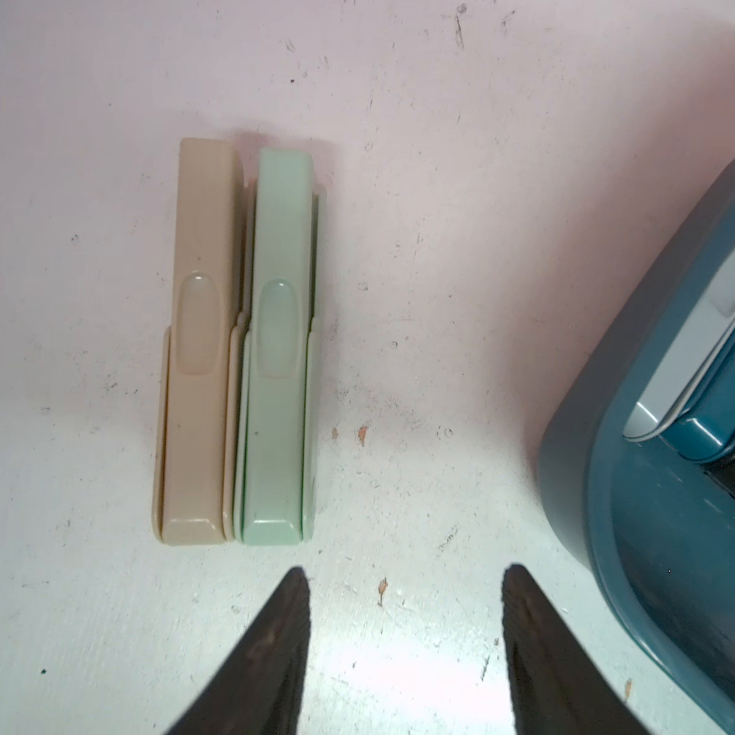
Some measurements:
Q1. Is the pale green plier located at (277,343) at a distance of more than 5 cm from the gripper's fingertips, in a straight line?
1) Yes 2) No
A1. 1)

Q2. Based on the image, should the gripper go left or right to retreat from the beige plier located at (197,343)?
1) right 2) left
A2. 1)

